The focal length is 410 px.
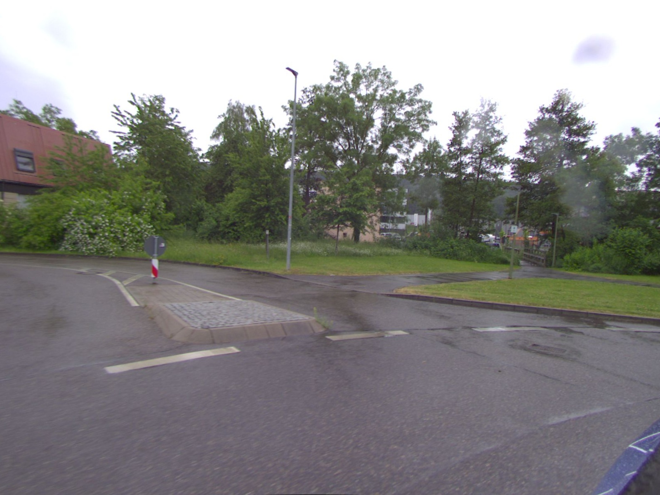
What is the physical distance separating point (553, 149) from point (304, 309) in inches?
1379

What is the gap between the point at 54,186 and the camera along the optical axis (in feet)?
78.2

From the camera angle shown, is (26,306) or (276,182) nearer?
(26,306)

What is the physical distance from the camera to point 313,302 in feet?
31.7

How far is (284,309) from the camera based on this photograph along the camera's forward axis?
330 inches

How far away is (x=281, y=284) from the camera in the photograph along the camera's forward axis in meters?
13.3

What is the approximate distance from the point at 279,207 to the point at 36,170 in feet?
59.7

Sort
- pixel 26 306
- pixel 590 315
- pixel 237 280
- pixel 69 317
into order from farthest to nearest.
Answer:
pixel 237 280 → pixel 590 315 → pixel 26 306 → pixel 69 317

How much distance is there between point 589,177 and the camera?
31594 mm

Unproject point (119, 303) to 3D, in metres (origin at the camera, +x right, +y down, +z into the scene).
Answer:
(-4.31, 1.10, 8.22)

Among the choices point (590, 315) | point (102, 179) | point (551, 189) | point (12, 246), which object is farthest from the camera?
point (551, 189)

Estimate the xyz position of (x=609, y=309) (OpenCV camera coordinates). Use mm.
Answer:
(6462, 1374, 9763)

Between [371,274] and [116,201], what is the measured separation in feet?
45.9

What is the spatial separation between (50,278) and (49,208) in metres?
11.7

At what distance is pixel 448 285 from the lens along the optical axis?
577 inches

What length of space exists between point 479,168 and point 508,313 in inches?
1107

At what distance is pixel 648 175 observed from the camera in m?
39.8

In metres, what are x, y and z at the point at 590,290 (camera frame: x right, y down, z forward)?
(8.78, 1.39, 14.24)

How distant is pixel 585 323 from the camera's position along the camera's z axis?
8609 millimetres

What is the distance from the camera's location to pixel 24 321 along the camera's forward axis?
6.47 metres

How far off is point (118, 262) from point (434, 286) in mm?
12626

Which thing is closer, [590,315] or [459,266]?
[590,315]

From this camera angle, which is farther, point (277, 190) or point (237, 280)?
point (277, 190)
